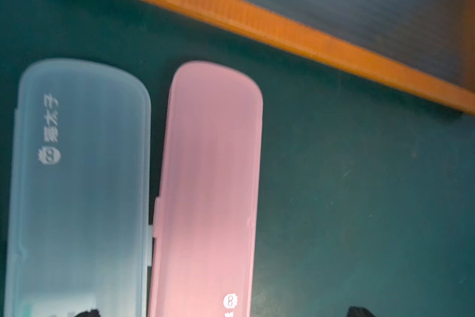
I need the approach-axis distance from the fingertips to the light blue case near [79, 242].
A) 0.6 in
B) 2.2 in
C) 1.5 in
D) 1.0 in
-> B
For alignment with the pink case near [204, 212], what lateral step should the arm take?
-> 0.5 in to the left
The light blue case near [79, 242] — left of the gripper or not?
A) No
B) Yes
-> B
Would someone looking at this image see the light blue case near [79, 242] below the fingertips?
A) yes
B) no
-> B
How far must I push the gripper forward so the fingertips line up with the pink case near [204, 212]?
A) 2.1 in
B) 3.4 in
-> B
